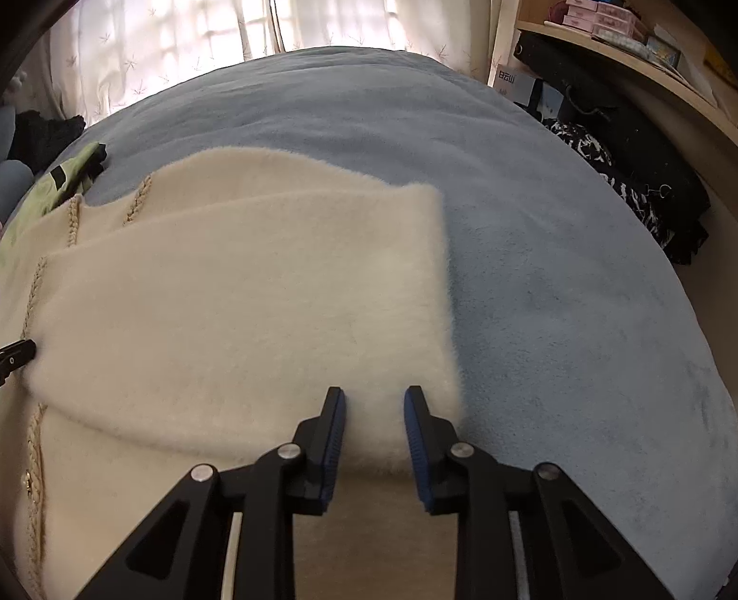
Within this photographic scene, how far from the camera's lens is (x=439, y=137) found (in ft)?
0.967

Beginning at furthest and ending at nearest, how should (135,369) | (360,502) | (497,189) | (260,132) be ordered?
(260,132), (497,189), (135,369), (360,502)

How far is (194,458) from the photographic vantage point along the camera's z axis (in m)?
0.101

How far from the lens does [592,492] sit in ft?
0.295

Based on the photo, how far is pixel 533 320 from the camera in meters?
0.151

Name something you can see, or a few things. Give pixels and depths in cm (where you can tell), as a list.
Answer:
- shelf [627, 60]
- folded sleeve [259, 297]: 14.7 cm

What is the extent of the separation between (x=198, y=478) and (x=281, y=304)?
0.320 ft

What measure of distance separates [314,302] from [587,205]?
301mm

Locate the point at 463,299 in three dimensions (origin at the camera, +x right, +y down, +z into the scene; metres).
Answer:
(0.052, -0.001, 0.157)

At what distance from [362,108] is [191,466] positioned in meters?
0.423

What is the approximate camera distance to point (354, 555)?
0.262 feet

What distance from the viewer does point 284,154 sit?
0.230 meters

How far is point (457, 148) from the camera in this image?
11.04 inches

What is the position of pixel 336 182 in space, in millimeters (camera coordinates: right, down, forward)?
(-25, -93, 216)

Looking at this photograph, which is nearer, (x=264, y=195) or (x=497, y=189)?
(x=264, y=195)

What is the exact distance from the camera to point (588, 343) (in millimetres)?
143

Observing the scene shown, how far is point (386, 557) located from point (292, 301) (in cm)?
12.7

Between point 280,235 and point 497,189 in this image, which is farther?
point 497,189
